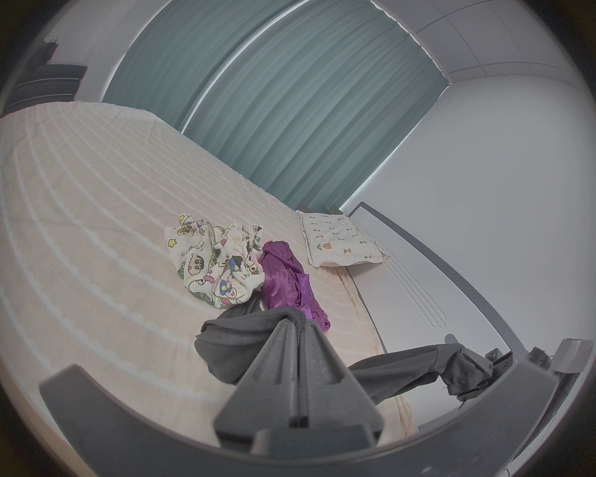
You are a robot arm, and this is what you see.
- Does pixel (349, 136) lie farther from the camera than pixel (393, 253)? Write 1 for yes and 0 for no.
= 1
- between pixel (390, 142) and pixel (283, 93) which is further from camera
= pixel (390, 142)
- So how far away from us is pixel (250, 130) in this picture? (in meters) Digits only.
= 1.28
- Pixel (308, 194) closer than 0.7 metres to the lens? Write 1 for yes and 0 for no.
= 0
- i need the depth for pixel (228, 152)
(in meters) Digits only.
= 1.36
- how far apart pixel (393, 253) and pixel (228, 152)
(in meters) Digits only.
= 1.59
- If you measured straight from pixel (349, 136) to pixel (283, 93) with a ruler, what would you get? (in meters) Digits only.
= 0.73
